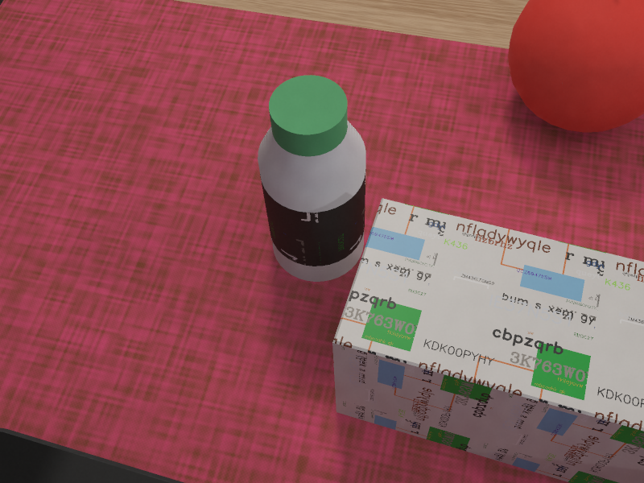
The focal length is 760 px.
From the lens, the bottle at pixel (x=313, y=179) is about 298 mm away.
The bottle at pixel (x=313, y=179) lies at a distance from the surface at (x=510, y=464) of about 142 mm.
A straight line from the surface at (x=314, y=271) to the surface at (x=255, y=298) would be 31 mm long.
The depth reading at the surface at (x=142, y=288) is 363 mm.
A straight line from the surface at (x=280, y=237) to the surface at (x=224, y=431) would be 87 mm long.
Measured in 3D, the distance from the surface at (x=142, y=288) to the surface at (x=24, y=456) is 90 mm.
